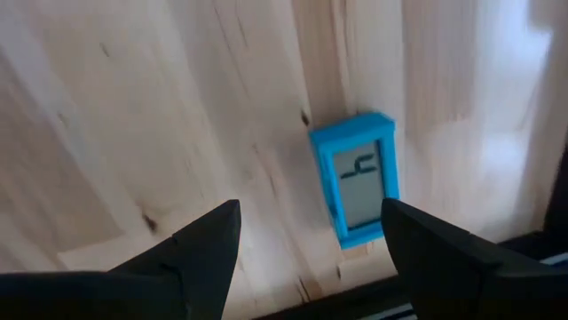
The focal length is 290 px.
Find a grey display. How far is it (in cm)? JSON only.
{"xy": [358, 161], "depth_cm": 12.8}
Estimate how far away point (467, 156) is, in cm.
15.3
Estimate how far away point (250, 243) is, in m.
0.153
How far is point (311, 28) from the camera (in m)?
0.111
